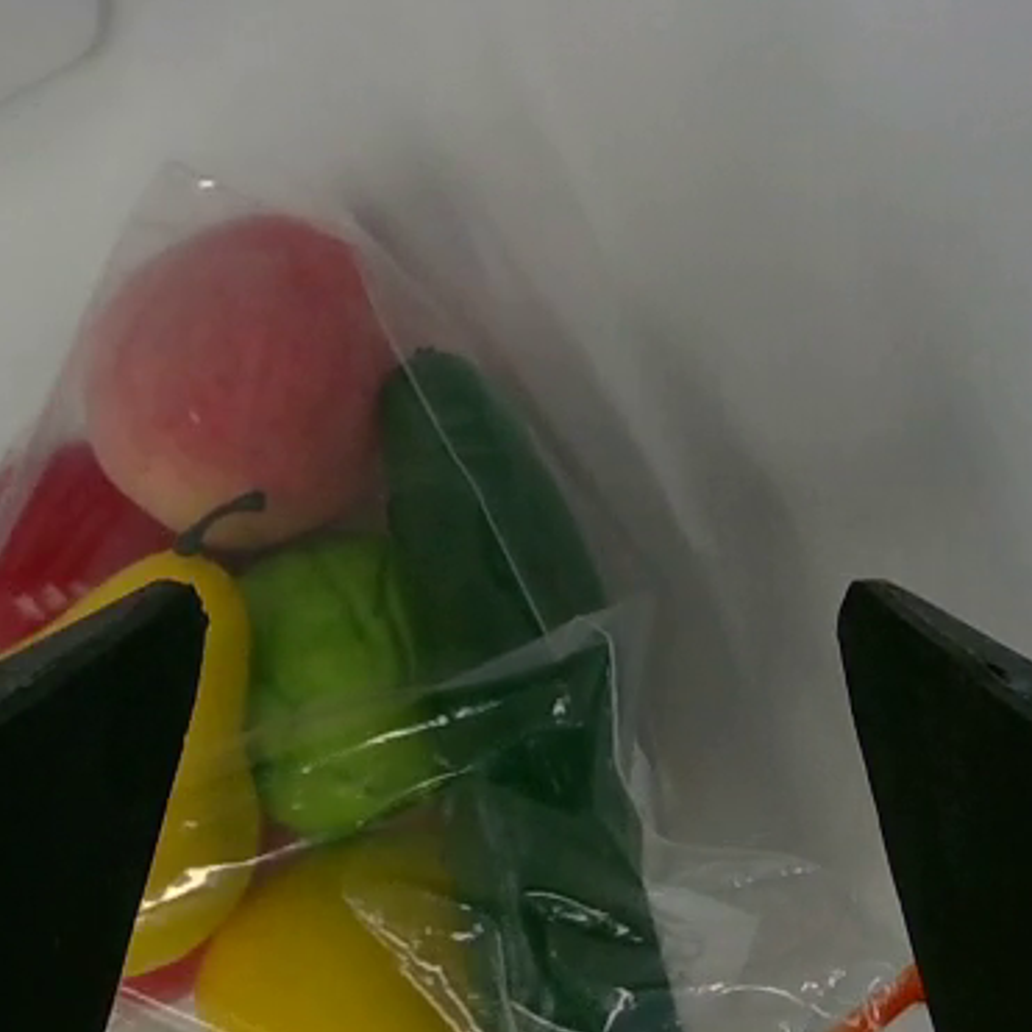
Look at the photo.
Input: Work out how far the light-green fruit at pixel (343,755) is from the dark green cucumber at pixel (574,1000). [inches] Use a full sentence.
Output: The segment joining the light-green fruit at pixel (343,755) and the dark green cucumber at pixel (574,1000) has a length of 2.6 in.
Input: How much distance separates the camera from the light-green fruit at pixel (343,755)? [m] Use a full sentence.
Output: The range from the camera to the light-green fruit at pixel (343,755) is 0.228 m.
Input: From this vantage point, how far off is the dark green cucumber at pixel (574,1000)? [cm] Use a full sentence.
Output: In camera coordinates, the dark green cucumber at pixel (574,1000) has a depth of 20.4 cm.
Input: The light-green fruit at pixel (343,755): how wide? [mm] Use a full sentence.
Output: The light-green fruit at pixel (343,755) has a width of 35 mm.
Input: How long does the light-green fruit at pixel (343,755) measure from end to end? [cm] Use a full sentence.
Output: Measured end to end, the light-green fruit at pixel (343,755) is approximately 6.1 cm.
